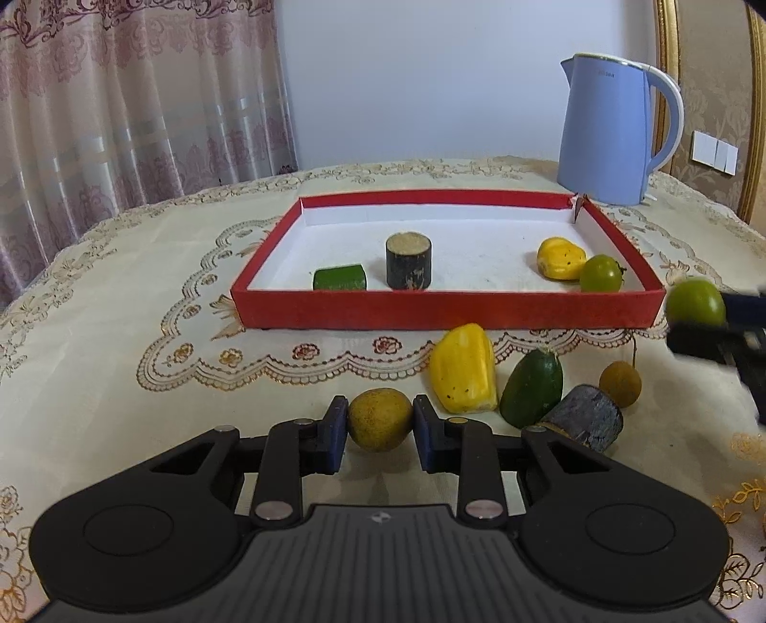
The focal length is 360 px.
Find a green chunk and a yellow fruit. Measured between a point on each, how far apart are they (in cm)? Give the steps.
Green chunk: at (341, 278), depth ≈ 23.6 cm
Yellow fruit: at (378, 414), depth ≈ 13.5 cm
Gap across the image ≈ 6.8 cm
Depth gap = 23.6 − 13.5 = 10.1 cm
Distance = √(gap across the image² + depth gap²) = √(6.8² + 10.1²) = 12.2 cm
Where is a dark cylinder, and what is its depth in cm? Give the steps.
Position in the image: (408, 249)
Opposite edges: (386, 260), (431, 260)
Apparent size = 431 − 386 = 45 px
Real size ≈ 3.2 cm
Depth = focal length × real size ÷ apparent size = 360 × 3.2 ÷ 45 = 25.6 cm
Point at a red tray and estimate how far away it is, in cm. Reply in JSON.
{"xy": [267, 305], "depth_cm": 23.6}
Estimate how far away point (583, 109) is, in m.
0.400
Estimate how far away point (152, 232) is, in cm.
44.6
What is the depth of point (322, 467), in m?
0.102
